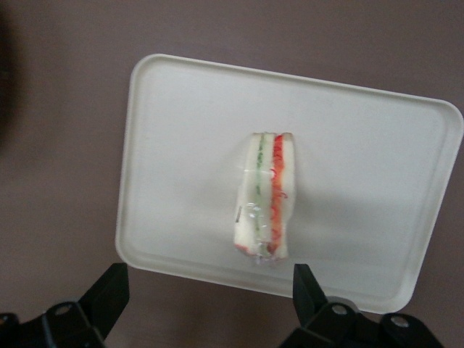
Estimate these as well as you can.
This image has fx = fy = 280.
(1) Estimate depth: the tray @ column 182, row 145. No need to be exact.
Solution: 13 inches
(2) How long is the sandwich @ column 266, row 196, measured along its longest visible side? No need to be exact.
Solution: 6 inches
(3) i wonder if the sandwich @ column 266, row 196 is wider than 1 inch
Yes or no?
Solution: yes
